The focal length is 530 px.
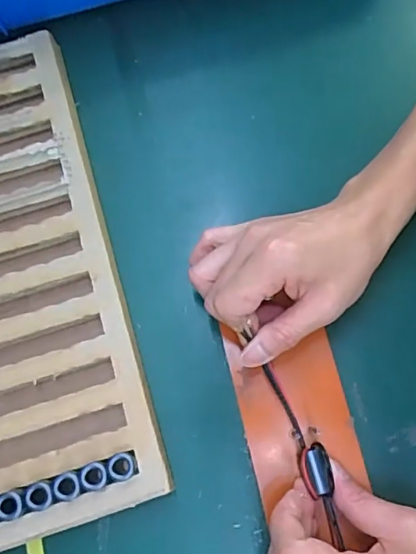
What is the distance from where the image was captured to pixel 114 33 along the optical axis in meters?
0.45

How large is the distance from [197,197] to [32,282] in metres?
0.14

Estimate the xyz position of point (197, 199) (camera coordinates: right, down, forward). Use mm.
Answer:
(-7, -60, 418)

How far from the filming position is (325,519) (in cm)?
32.6

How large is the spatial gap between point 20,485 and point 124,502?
0.221ft

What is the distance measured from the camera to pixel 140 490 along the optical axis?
334mm

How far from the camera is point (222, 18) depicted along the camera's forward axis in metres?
0.44

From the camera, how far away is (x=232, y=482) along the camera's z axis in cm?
35.4

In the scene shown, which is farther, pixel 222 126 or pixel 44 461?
pixel 222 126

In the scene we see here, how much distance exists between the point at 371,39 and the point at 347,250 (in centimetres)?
22.5

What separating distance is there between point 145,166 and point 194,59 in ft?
0.32

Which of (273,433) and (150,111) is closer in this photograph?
(273,433)

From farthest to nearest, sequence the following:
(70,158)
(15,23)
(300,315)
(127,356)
(15,23), (70,158), (127,356), (300,315)

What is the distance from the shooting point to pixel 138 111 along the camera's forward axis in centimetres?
43.5

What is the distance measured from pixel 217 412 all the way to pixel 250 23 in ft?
1.03

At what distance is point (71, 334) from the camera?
383mm

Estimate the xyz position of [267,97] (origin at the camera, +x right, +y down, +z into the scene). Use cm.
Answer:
(5.0, -14.7, 43.7)

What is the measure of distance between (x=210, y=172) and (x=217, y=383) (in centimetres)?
16.5

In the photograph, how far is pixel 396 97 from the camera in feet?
1.42

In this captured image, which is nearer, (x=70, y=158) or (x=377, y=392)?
(x=377, y=392)

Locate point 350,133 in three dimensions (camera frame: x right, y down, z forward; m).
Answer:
(0.119, -0.119, 0.434)

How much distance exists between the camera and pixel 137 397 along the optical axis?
1.158 feet

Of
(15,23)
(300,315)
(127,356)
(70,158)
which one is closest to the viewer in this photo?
(300,315)
